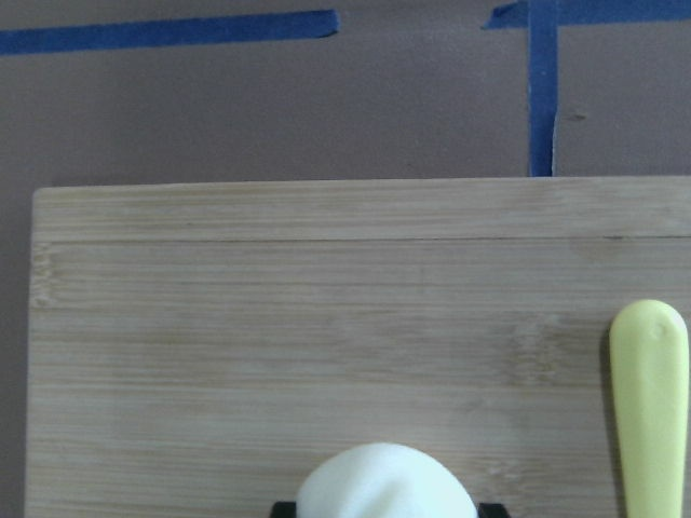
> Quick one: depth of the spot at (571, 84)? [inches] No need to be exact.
7 inches.
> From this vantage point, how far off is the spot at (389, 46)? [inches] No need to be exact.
It's 7 inches away.
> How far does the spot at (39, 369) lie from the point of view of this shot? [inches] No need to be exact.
Roughly 7 inches.
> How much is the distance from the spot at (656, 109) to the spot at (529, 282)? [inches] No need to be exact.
Close to 3 inches.
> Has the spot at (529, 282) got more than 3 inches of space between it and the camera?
Yes.
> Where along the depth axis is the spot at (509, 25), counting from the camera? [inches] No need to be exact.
Close to 7 inches.
